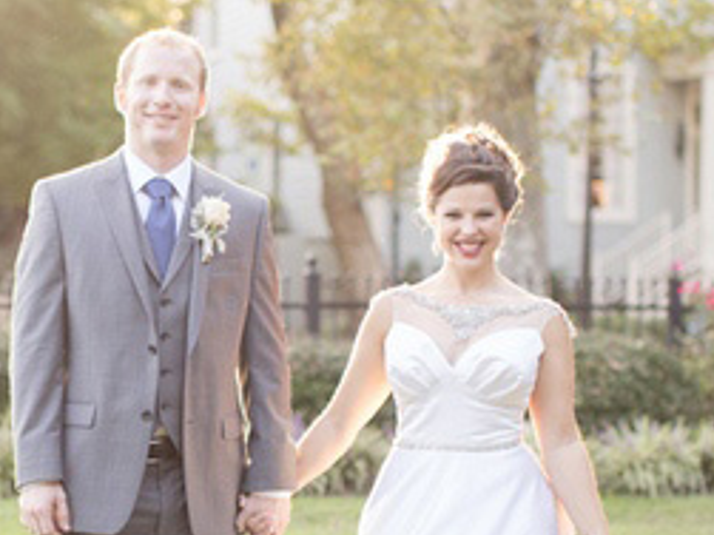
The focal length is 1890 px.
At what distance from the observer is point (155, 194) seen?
473cm

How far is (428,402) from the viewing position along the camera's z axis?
5.05 metres

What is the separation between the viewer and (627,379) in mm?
13806

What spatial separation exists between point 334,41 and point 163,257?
40.8 ft

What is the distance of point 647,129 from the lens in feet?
103

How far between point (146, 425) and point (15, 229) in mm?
28215

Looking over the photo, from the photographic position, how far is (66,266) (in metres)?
4.63

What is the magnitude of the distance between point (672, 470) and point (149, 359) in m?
8.73

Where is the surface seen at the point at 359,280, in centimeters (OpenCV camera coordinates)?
(2, 14, 2025)

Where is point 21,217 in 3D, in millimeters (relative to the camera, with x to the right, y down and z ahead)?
(-5675, -861, 31727)

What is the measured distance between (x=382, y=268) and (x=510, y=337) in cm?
1776

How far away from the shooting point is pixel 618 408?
45.5 ft

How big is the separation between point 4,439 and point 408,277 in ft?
23.0

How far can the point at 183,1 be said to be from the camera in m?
22.4

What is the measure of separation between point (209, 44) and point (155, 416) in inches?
1254

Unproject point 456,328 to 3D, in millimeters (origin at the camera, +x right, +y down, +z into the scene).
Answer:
(262, 164, 5097)

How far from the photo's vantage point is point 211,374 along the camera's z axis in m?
4.71

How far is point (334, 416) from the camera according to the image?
206 inches
